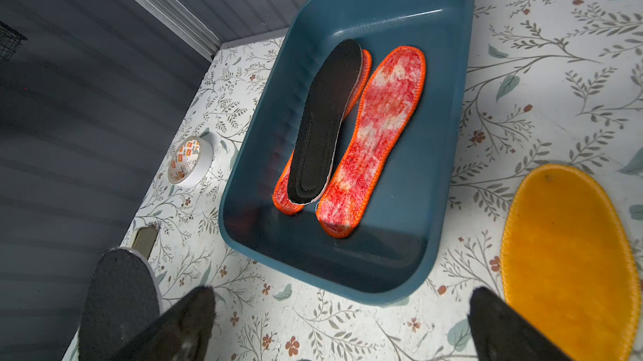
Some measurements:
Can you tell me which way the gripper should slide sideways to line up with the black insole at pixel x=335, y=80?
(a) right
(b) left
b
Thinking about the black insole at pixel x=335, y=80, would the fuzzy orange-yellow insole at pixel x=569, y=274 need to go farther away from the camera or closer to the camera to end up in the same spot?
(a) closer
(b) farther
b
Seen in this image, does the gripper lie right or left of the fuzzy orange-yellow insole at pixel x=569, y=274?
(a) right
(b) left
b
Should the black insole at pixel x=335, y=80 go down or up in the frame in order to reach the fuzzy orange-yellow insole at pixel x=569, y=274?
(a) up
(b) down
b
